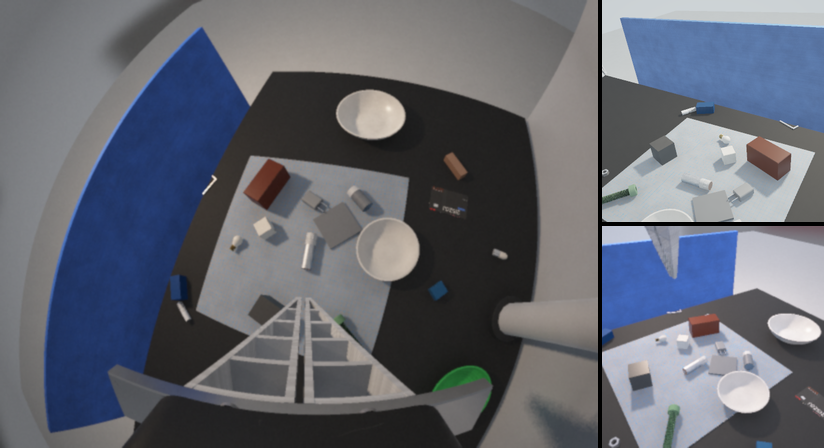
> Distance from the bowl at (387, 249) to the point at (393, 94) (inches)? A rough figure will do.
Approximately 17 inches
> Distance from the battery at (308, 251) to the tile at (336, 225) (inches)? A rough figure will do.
Approximately 3 inches
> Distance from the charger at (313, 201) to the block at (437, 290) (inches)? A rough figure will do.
Approximately 12 inches
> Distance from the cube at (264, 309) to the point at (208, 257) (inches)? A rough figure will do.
Approximately 8 inches
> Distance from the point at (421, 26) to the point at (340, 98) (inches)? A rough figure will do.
Approximately 77 inches
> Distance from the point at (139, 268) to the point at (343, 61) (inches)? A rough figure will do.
Approximately 70 inches
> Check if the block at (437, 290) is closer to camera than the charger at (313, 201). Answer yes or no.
Yes
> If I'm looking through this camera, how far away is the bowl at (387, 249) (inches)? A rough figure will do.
Approximately 17 inches
